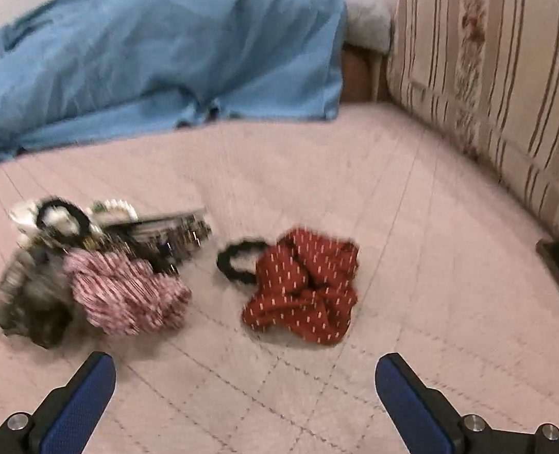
Taking pixel (151,314) as the reference, pixel (195,102) is farther away by 14.7 inches.
Taking pixel (320,292) as the reference, pixel (7,125) is farther away by 9.5 inches.
Taking pixel (291,403) as the reference, pixel (46,97) is farther away by 11.2 inches.
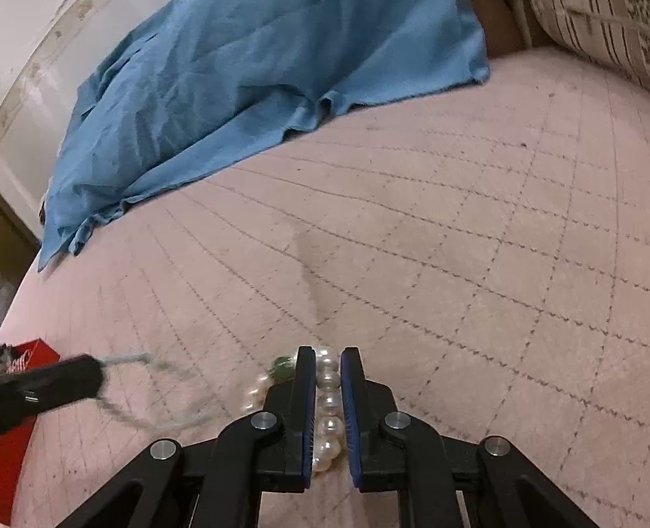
Taking pixel (341,245) as the reference, pixel (349,31) is farther away by 6.0 inches.
Taking pixel (532,441) as the reference, pixel (69,182) is farther away by 16.9 inches.
Taking pixel (368,471) as the reference, pixel (202,159) is farther away by 15.6 inches.
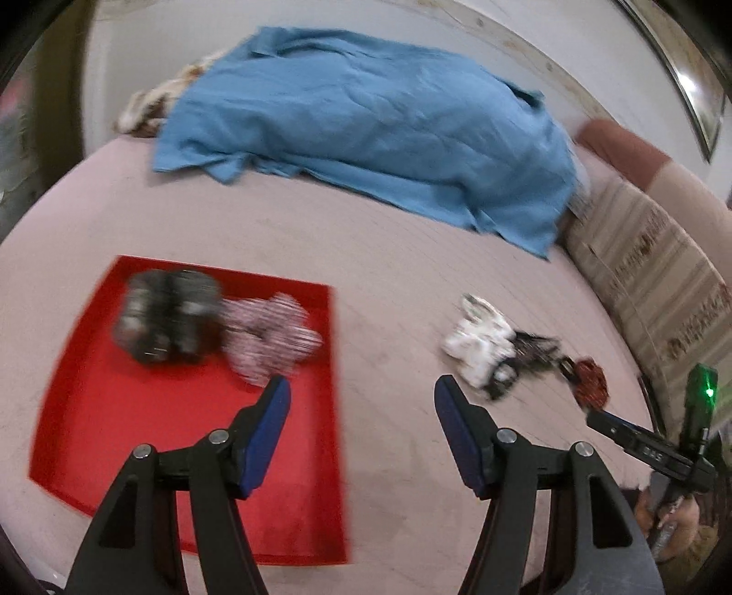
Taking pixel (255,434) as the reference, pixel (388,302) is farther away by 9.8 inches.
Taking pixel (248,301) as the reference, pixel (514,181) is farther away by 12.9 inches.
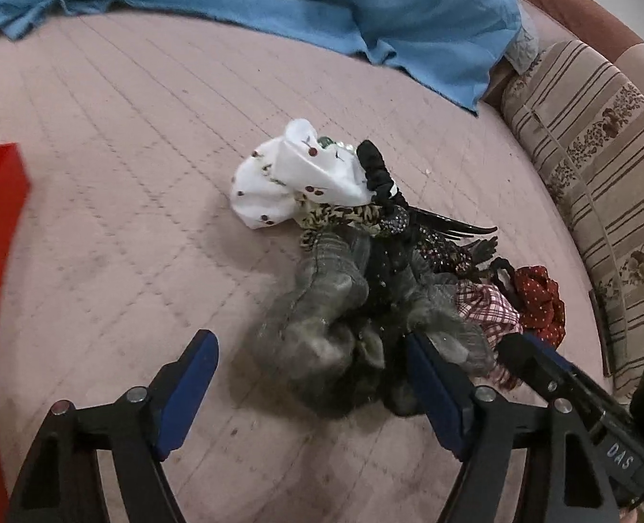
Taking pixel (420,181) as the reference, pixel (341,28) is farther away by 3.7 inches.
Taking pixel (470,398) as the reference, pixel (428,445) is farther away by 2.7 inches.
